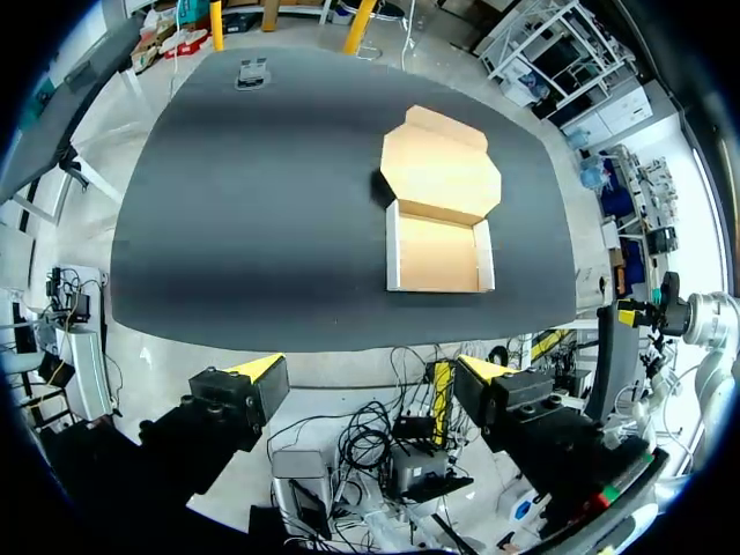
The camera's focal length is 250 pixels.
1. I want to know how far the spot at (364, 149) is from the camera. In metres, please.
0.416 m
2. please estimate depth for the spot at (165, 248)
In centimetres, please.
28.2 cm
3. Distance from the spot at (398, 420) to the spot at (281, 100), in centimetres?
125.9 cm
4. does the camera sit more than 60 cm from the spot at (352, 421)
yes
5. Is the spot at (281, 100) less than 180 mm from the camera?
no
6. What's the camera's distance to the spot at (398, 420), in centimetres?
99.9 cm
